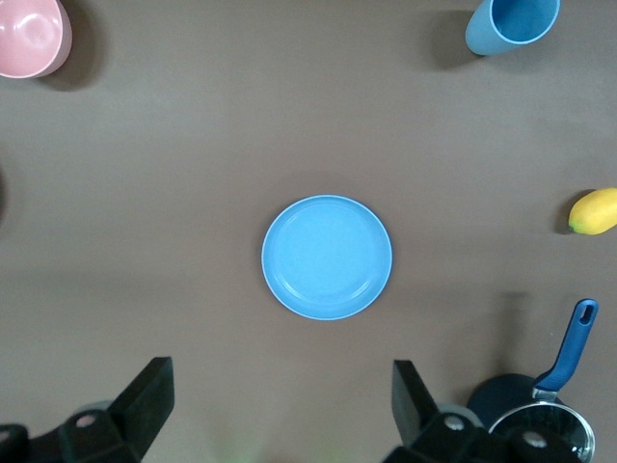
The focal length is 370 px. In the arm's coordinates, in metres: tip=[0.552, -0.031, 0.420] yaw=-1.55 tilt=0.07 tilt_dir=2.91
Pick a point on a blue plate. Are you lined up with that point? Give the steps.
Blue plate: at (327, 257)
Where the gripper would land: (306, 221)
Offset right in the image: about 0.032 m
Offset up in the image: about -0.058 m
Image right, in the arm's axes = (cos(yaw), sin(yaw)) = (cos(-1.55), sin(-1.55)) = (0.021, -1.000)
Image up, in the arm's axes = (-sin(yaw), cos(yaw)) = (1.000, 0.021)
Move = offset right * image right + offset up * image up = 0.032 * (0.021, -1.000) + (-0.058) * (1.000, 0.021) = (-0.057, -0.033) m
Target = tip + move = (0.552, -0.031) + (-0.057, -0.033) = (0.495, -0.064) m
Length of the move = sqrt((-0.057)^2 + (-0.033)^2) = 0.066 m
Lined up (within 0.02 m)? 0.066 >= 0.02, so no
